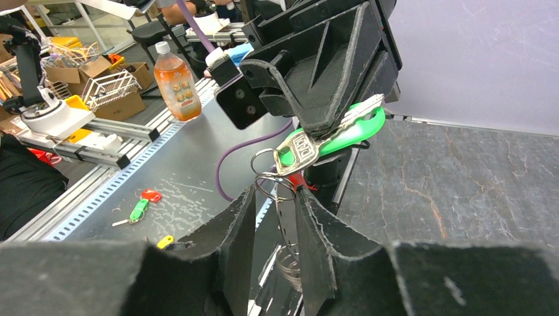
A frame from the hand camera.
I need to know if the point at [43, 137] is closer than 2000 mm to the camera. -> Yes
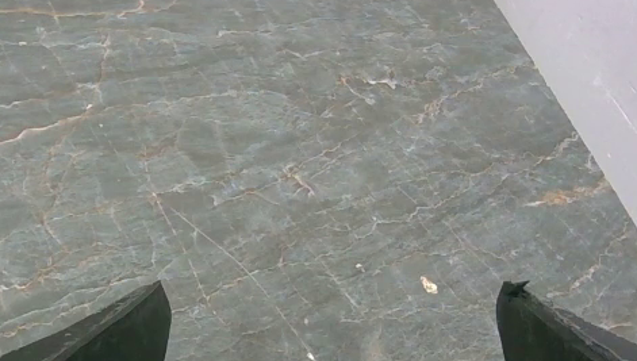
I need to know if the point at [37, 137] is closer than 180 mm to the camera. -> No
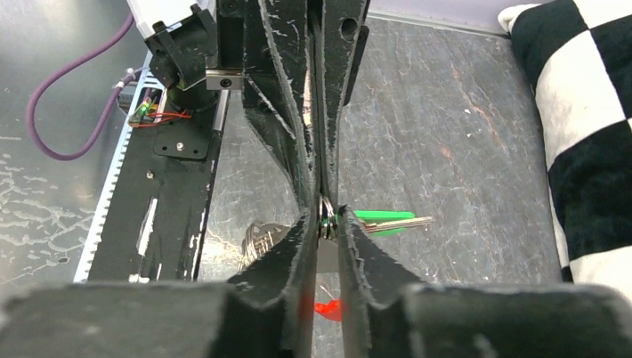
I need to know if the point at [588, 87] is closer than 200 mm to the camera. -> No
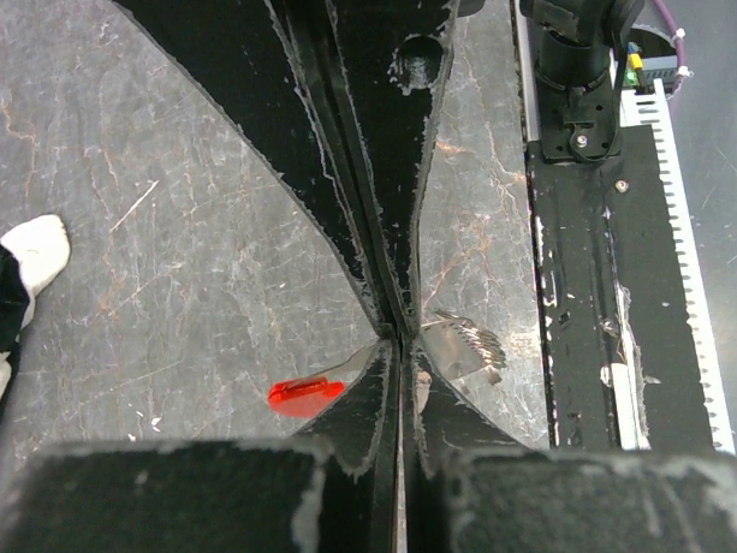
I need to know if the point at [70, 344] is closer than 300 mm to the camera. -> No
